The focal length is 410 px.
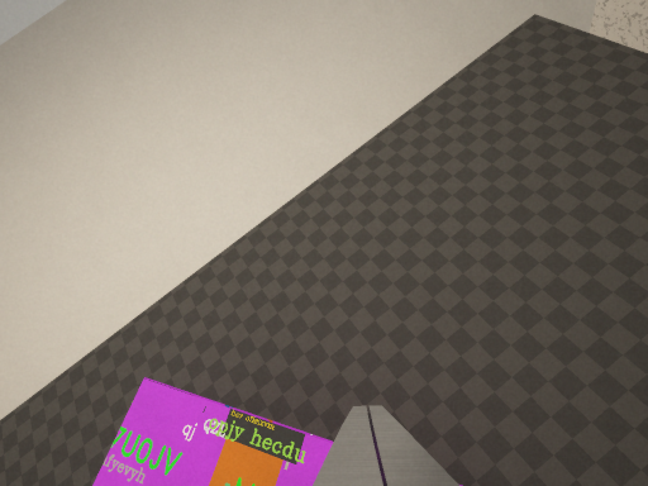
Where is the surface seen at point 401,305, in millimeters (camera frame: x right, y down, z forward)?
(54, 43, 281)

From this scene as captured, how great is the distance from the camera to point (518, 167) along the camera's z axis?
30.7 cm

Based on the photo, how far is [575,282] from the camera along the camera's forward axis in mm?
253

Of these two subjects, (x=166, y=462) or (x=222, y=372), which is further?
(x=222, y=372)

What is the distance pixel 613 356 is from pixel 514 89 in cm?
22.7

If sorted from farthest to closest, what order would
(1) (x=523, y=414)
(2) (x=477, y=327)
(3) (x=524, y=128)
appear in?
(3) (x=524, y=128) > (2) (x=477, y=327) > (1) (x=523, y=414)

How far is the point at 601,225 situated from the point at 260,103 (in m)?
1.822

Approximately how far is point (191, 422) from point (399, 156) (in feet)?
0.848

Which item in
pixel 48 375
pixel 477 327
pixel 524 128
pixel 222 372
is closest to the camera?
pixel 477 327

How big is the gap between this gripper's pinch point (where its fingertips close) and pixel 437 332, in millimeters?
174

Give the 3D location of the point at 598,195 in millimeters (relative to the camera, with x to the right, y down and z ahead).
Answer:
(186, -32, 277)

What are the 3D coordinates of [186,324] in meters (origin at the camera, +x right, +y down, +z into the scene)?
(-0.111, 0.066, 0.331)

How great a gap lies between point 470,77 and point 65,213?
82.33 inches

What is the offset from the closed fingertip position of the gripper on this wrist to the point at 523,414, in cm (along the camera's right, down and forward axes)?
(10.0, 5.2, 12.4)

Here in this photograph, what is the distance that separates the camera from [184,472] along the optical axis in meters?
0.173

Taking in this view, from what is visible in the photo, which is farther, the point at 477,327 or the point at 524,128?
the point at 524,128

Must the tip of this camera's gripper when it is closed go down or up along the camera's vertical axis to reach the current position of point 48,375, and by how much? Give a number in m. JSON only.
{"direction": "down", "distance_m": 0.435}

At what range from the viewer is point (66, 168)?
214.6 centimetres

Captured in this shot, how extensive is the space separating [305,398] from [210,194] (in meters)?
1.525

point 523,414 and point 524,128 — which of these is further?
point 524,128

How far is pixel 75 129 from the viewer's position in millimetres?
2328

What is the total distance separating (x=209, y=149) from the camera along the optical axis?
184.5 centimetres

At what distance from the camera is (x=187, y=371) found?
30.8cm

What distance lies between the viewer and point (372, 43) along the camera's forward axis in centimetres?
186.0

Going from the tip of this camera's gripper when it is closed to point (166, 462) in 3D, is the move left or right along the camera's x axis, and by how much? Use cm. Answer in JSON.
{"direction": "left", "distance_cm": 7.9}

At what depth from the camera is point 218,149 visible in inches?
71.83

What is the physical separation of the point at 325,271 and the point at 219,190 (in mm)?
1459
